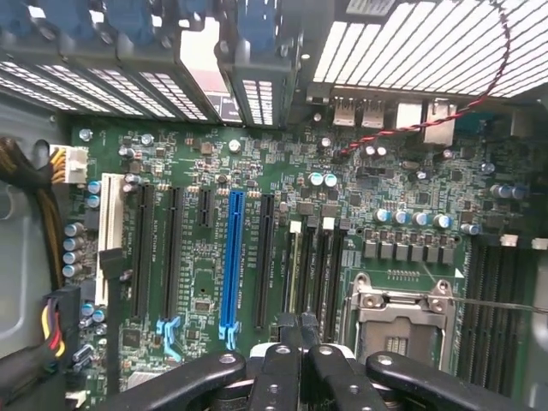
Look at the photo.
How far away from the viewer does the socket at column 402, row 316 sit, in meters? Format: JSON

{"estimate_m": 0.228}

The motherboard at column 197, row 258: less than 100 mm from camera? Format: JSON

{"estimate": false}

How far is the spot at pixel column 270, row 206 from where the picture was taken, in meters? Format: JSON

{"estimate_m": 0.219}

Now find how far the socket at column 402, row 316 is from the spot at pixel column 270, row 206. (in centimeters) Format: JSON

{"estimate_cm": 11.7}

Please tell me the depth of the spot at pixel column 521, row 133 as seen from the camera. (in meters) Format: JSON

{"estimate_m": 0.202}

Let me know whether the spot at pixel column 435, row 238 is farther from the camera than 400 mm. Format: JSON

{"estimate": false}

